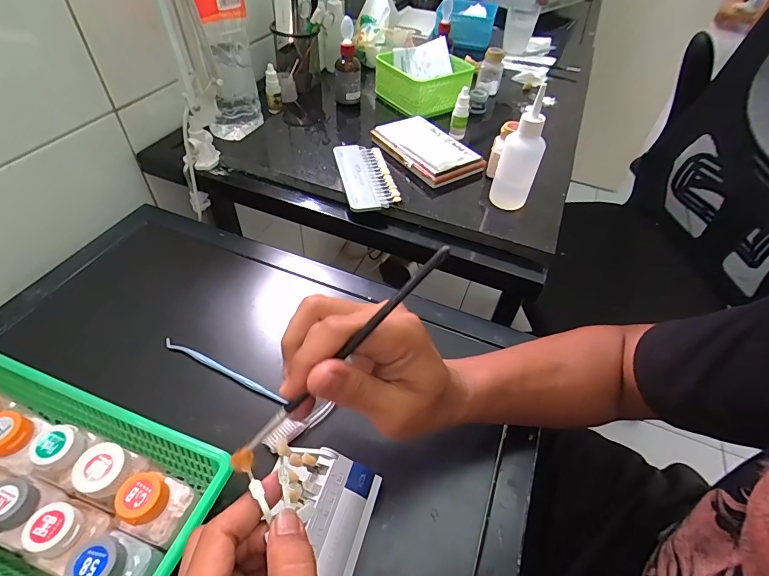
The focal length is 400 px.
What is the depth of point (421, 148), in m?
0.573
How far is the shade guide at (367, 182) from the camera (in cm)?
55.0
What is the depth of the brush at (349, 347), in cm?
23.2
